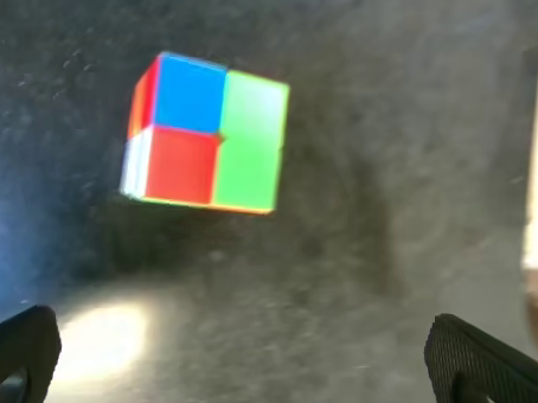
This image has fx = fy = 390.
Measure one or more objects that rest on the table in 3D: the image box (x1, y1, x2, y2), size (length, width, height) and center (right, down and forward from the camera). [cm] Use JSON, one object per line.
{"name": "colorful puzzle cube", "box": [121, 52, 289, 213], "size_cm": [5.2, 4.9, 5.0], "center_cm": [-3.0, -2.3, 15.7]}

